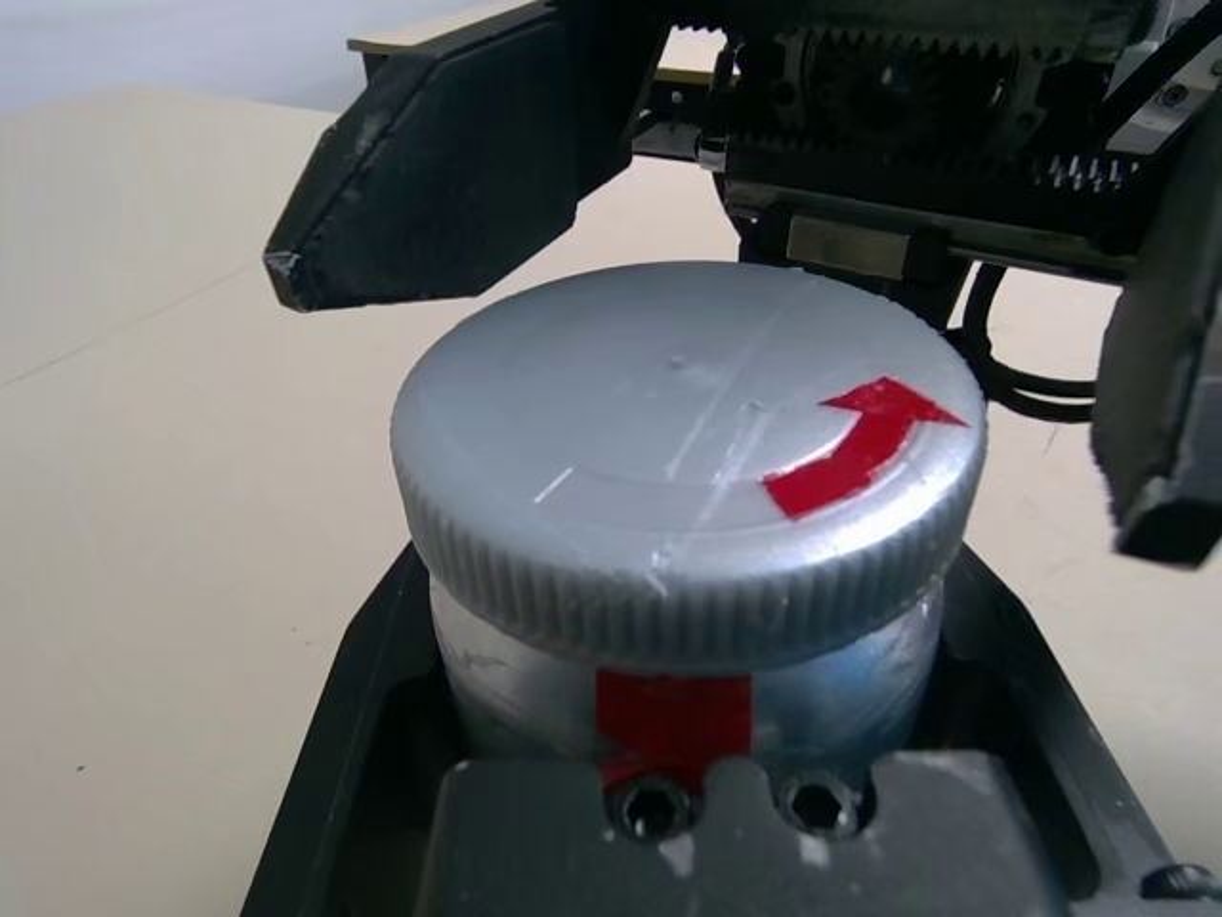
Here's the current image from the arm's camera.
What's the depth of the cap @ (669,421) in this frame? 7.4 centimeters
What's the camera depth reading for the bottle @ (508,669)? 7.3 centimeters
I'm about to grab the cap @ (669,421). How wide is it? 5.5 centimeters
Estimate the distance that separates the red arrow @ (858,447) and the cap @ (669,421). 1.8 centimeters
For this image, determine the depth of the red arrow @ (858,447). 7.0 centimeters
